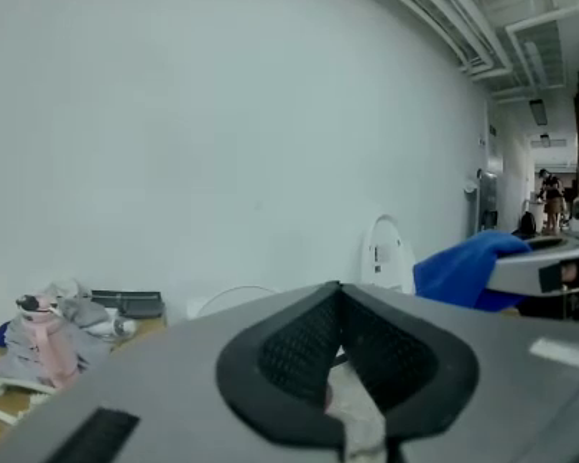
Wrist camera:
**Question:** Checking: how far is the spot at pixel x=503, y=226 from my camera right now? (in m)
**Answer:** 2.710 m

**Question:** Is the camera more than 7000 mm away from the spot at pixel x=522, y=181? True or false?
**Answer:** false

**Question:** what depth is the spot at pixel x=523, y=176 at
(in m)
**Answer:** 3.137 m

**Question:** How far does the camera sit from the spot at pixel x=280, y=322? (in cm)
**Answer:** 7.8 cm

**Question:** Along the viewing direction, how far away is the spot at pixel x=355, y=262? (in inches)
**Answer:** 51.0 in

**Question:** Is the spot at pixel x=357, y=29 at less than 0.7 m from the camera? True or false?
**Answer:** false

